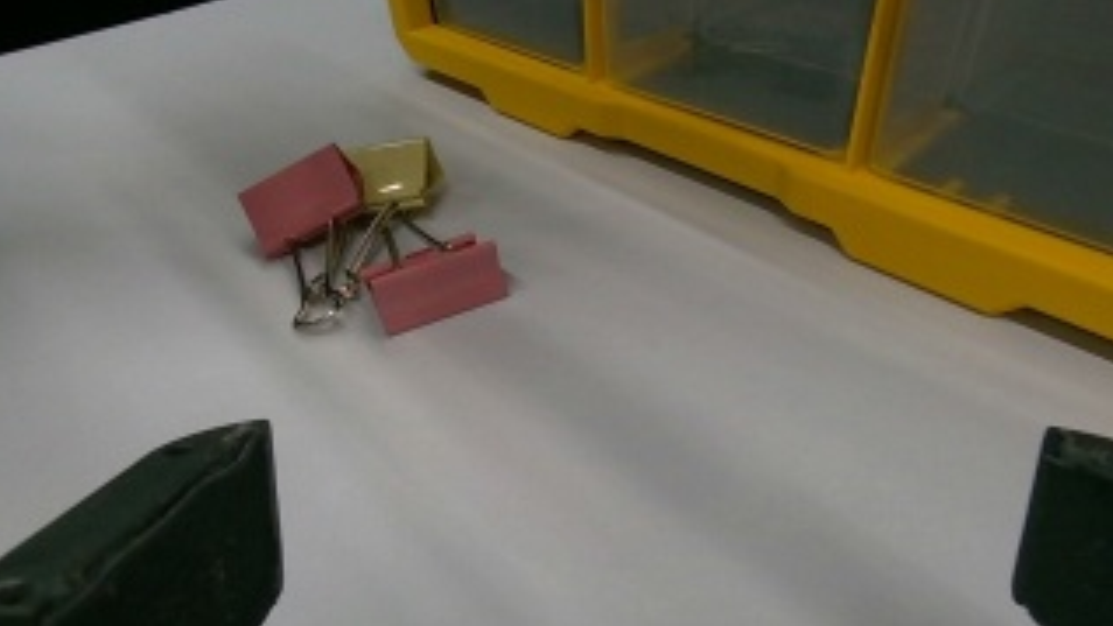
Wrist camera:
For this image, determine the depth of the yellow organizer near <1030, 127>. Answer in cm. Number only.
20.6
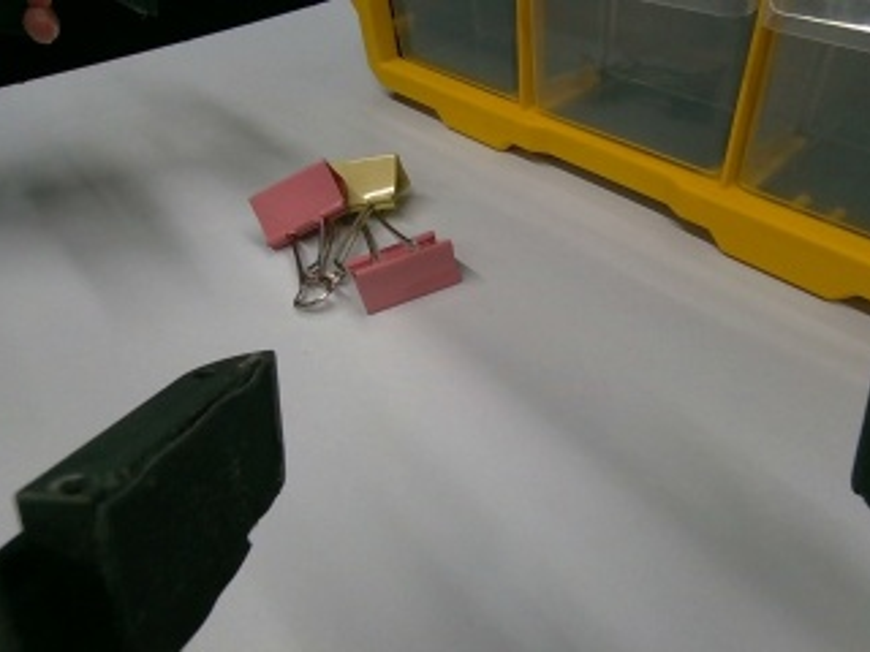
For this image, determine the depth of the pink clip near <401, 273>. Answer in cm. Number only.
24.3
